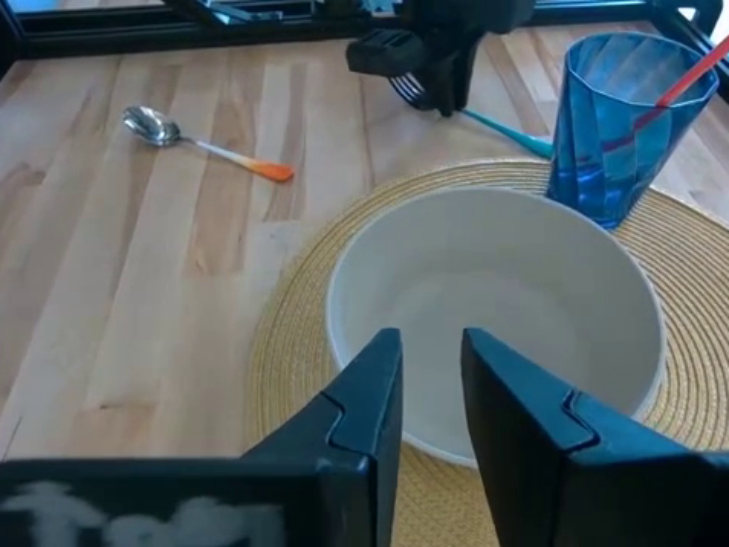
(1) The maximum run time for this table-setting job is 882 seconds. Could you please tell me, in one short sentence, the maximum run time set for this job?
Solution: The maximum run time is 882 seconds.
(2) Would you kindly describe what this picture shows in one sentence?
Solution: A gripper's two dark fingers point toward a white bowl on a round woven placemat, with a blue cup holding a red straw, a spoon and a fork nearby on a wooden table, and another dark gripper holding the fork.
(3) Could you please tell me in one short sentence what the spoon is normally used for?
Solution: It is normally used for eating or stirring food.
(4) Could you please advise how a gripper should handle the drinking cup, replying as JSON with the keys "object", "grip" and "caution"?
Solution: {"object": "blue cup", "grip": "Close gently around the sides and keep it upright.", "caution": "Avoid squeezing hard or knocking the straw inside it."}
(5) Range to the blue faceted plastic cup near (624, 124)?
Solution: 28.3 cm
